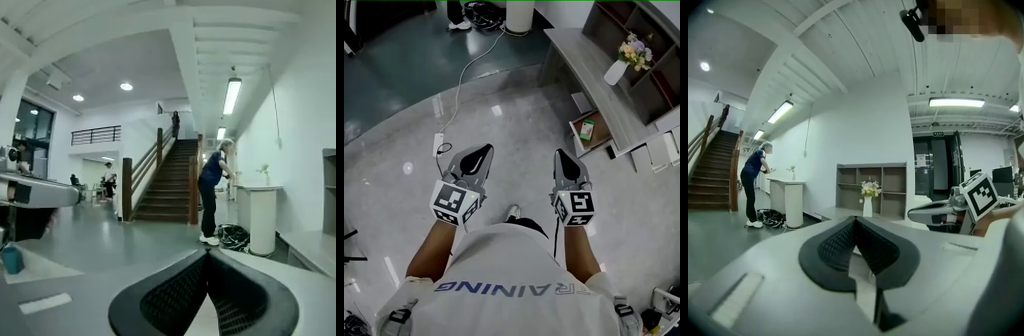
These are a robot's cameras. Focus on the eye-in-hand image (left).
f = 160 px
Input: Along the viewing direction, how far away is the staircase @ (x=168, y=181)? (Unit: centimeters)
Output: Estimated at 376.4cm.
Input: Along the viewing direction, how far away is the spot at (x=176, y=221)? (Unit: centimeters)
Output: Estimated at 282.2cm.
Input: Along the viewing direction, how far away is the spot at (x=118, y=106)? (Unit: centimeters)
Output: Estimated at 592.1cm.
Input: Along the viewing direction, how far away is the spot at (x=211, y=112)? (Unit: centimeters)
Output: Estimated at 365.9cm.
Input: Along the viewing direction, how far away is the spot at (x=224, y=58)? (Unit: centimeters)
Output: Estimated at 184.5cm.
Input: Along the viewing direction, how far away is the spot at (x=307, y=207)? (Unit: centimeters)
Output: Estimated at 100.9cm.
